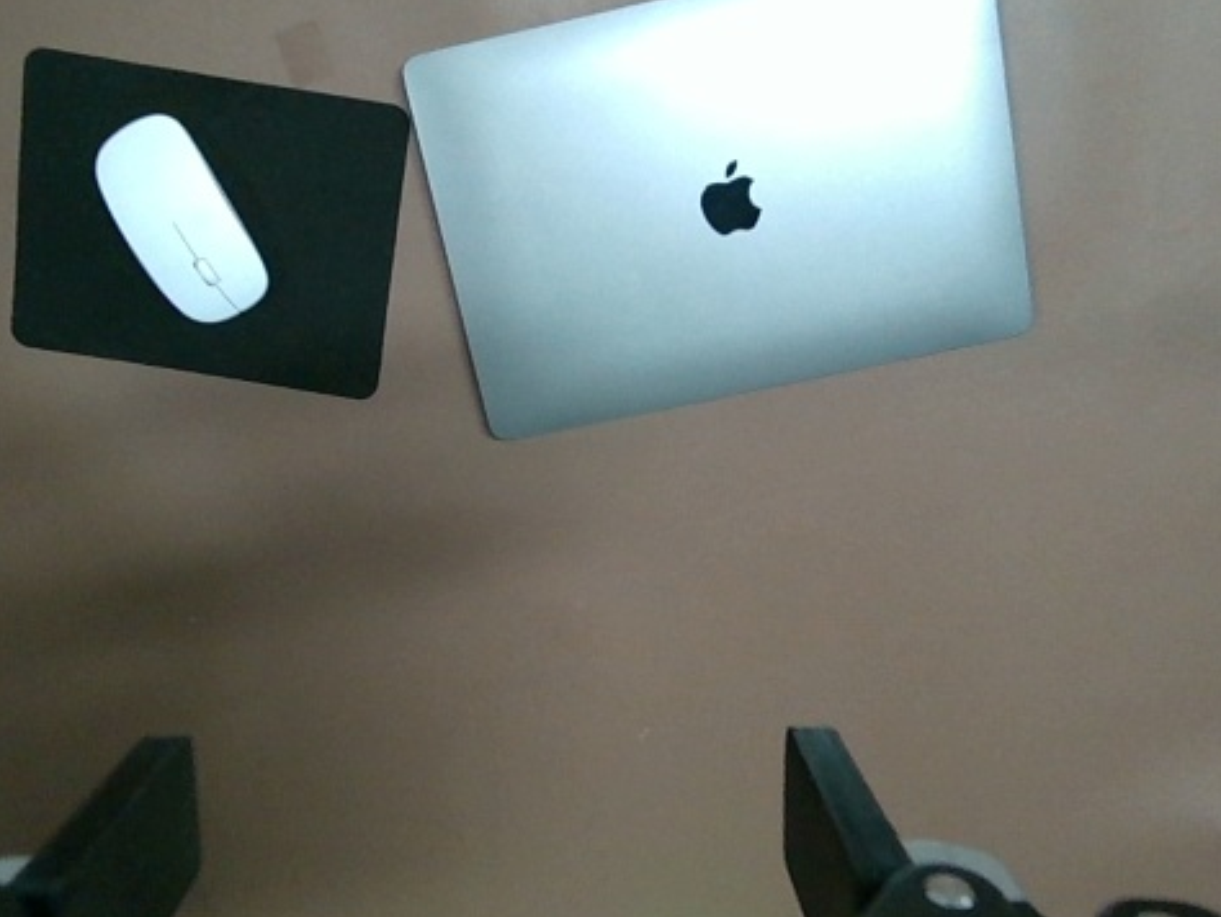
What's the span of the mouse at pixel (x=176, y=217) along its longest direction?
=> Somewhere around 11.3 centimeters.
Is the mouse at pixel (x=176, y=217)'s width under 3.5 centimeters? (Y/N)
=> N
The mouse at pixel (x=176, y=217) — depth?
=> Roughly 51.7 centimeters.
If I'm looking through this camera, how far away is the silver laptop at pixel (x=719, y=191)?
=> It's 52.5 centimeters away.
